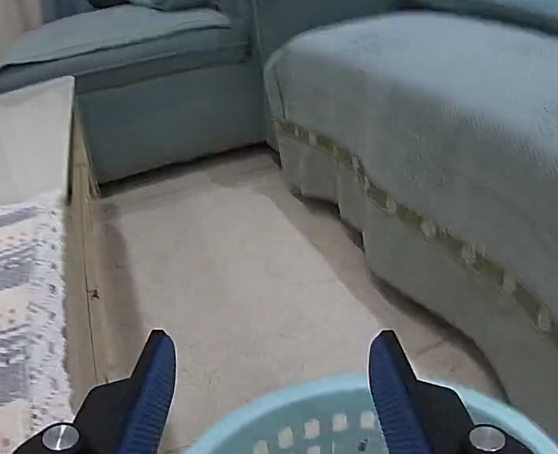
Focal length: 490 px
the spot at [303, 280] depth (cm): 95.6
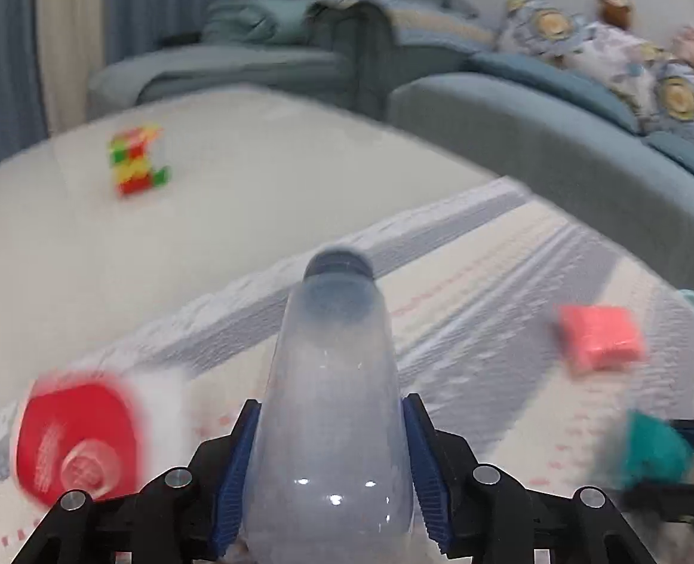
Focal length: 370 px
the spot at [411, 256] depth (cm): 26.8
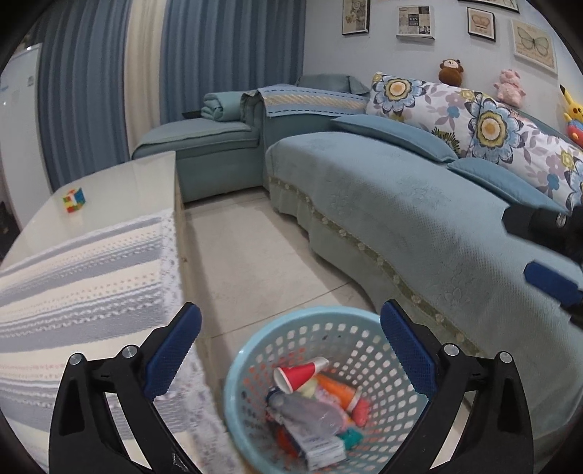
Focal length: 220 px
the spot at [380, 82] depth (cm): 98.5
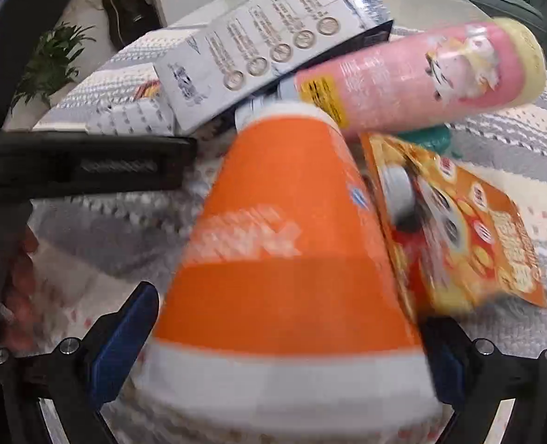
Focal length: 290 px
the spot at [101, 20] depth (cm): 122.5
